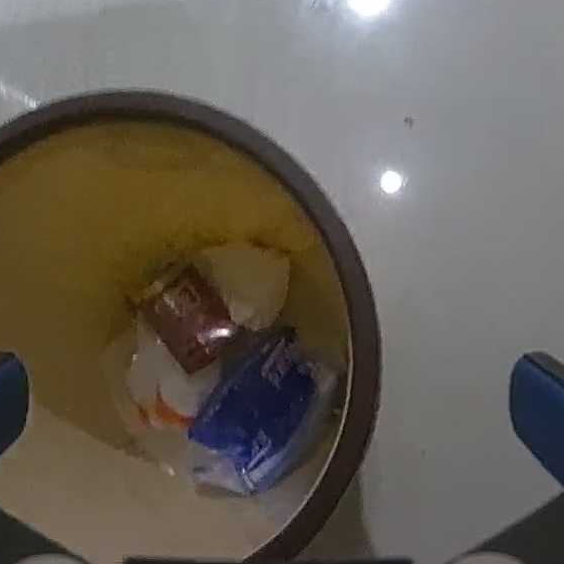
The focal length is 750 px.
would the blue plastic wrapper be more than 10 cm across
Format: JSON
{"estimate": false}

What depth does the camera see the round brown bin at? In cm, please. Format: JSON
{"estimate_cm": 44.1}

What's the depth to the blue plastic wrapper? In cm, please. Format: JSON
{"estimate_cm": 52.8}

